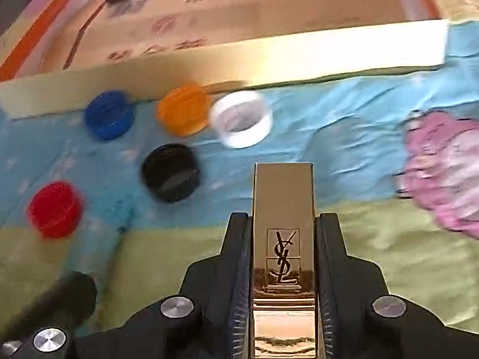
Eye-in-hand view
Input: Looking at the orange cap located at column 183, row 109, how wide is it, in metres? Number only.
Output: 0.030
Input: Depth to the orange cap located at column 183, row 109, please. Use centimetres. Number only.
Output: 22.7
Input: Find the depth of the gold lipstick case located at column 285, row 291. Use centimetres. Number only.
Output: 10.2
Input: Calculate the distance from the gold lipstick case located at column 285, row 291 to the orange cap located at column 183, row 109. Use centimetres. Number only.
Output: 14.6
